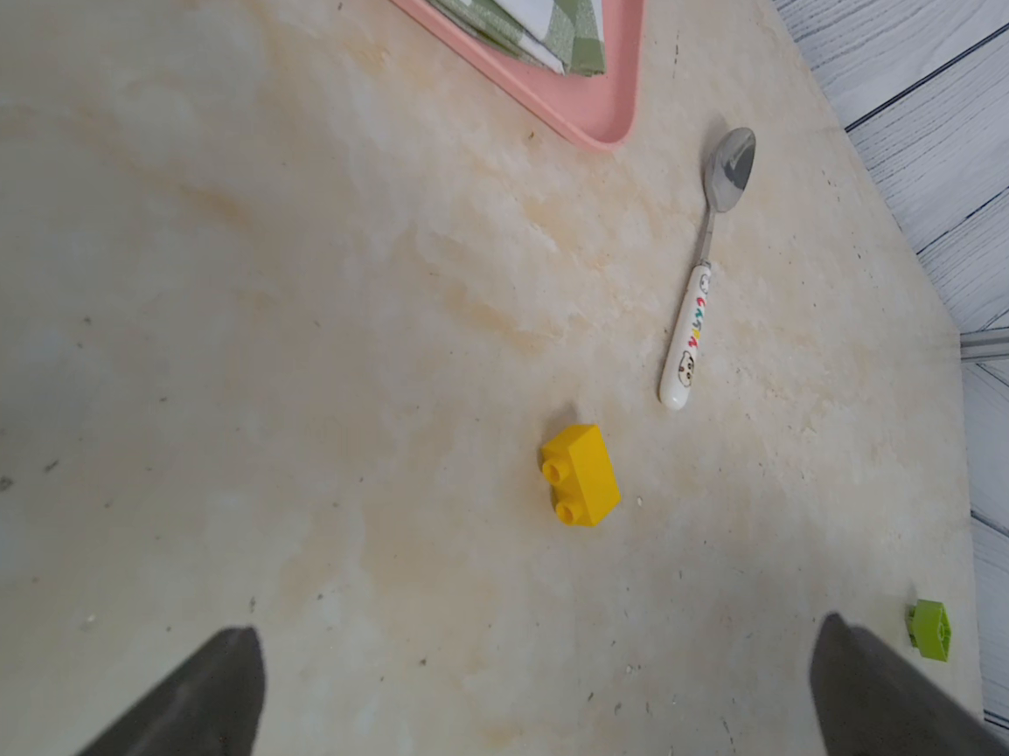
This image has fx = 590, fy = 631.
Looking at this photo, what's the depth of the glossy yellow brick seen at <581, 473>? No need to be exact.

~0.22 meters.

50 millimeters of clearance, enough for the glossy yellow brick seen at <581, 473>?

Yes.

